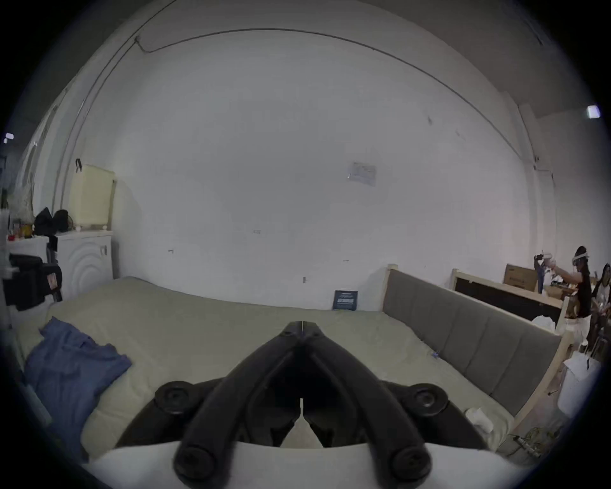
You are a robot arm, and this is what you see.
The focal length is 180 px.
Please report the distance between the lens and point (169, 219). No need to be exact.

41in

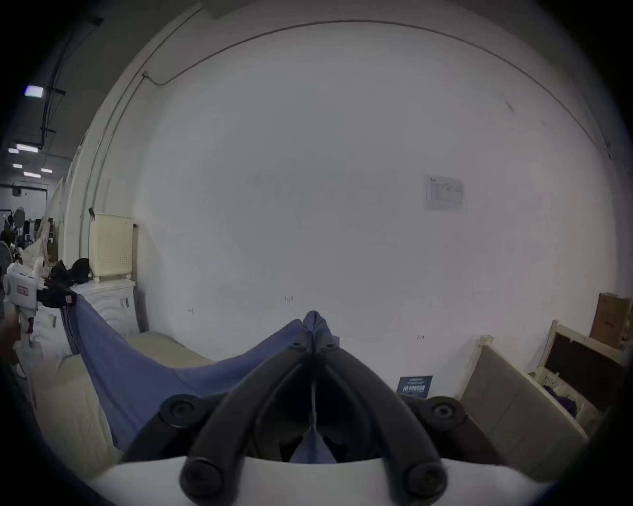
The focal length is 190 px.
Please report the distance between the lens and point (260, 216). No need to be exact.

33in

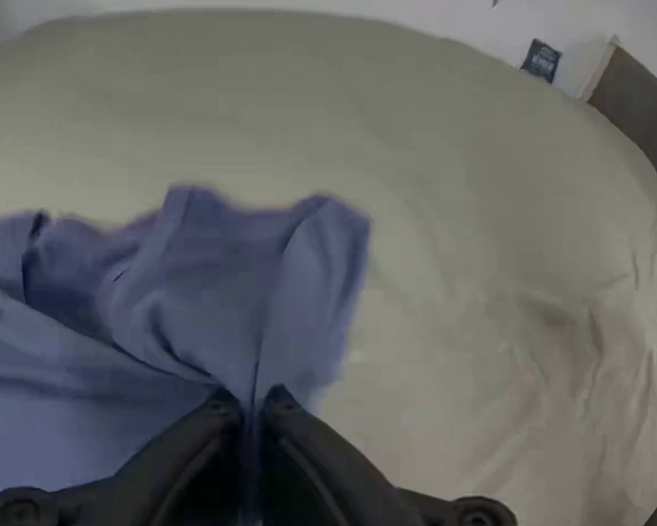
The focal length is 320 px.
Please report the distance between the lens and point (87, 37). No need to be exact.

17in

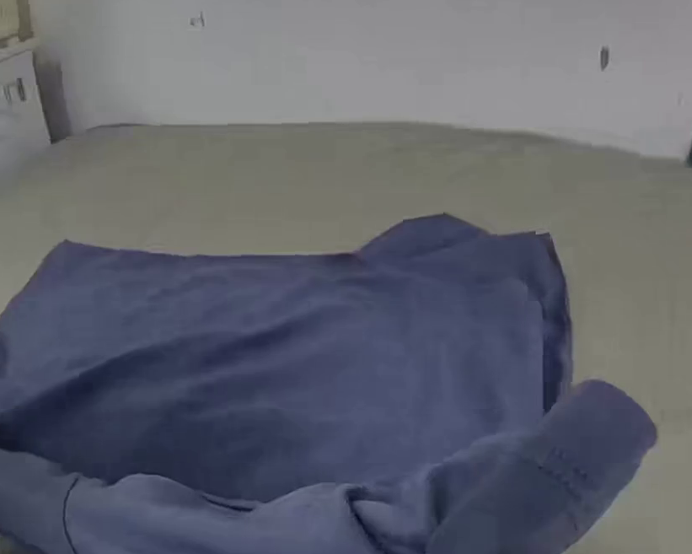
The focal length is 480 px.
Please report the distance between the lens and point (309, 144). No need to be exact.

36in

